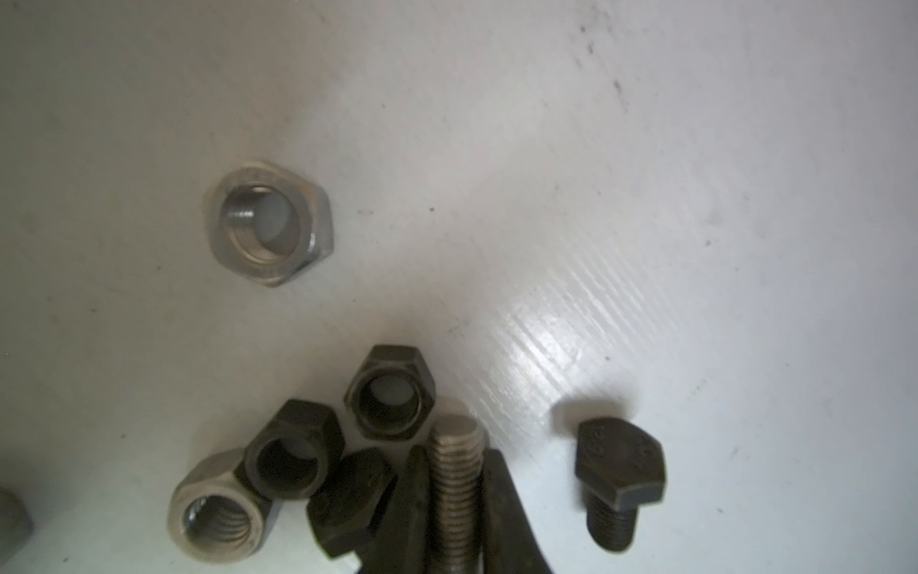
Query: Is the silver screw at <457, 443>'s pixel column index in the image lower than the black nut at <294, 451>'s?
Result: no
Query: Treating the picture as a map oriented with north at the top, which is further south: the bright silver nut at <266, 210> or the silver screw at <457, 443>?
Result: the silver screw
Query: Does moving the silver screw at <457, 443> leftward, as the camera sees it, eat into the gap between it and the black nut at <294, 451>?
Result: yes
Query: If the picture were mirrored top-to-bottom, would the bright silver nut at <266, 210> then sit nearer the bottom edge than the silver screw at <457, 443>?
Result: yes
